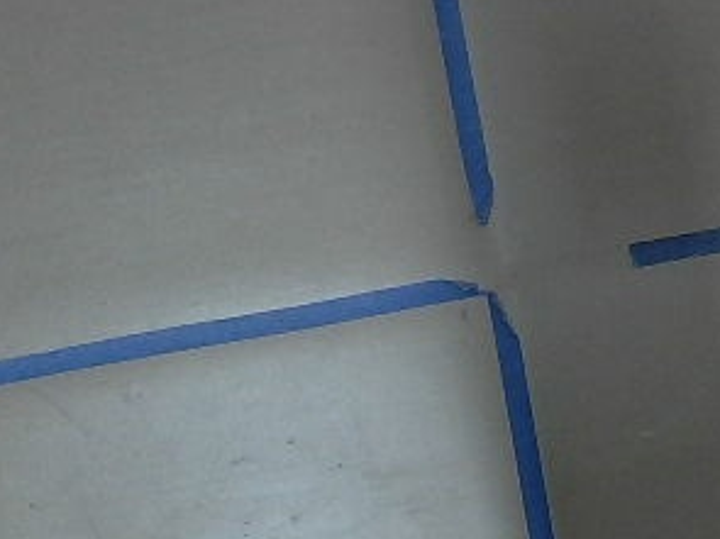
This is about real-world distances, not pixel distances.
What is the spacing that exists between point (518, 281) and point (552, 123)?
6.6cm

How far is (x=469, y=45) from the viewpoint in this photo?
0.458 m

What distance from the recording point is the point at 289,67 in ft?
1.528

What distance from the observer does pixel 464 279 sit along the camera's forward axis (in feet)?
1.526

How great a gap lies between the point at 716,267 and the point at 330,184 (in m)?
0.162

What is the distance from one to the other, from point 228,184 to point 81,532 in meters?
0.160

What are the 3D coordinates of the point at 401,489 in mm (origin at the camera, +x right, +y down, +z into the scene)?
(18, 92, 474)

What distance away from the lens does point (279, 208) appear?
1.544 feet

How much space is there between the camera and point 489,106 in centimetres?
45.9

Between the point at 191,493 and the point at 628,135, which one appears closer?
the point at 628,135

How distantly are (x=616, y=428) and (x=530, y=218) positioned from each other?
0.094 meters

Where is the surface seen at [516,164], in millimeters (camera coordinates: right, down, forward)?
(64, -43, 459)

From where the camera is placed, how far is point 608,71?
0.453 metres

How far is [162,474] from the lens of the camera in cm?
48.4

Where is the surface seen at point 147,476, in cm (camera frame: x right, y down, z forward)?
(-8.8, 8.7, 48.4)

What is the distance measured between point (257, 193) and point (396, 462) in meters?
0.126

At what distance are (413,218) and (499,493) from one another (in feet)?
0.396

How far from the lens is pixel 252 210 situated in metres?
0.472

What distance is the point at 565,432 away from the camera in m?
0.466
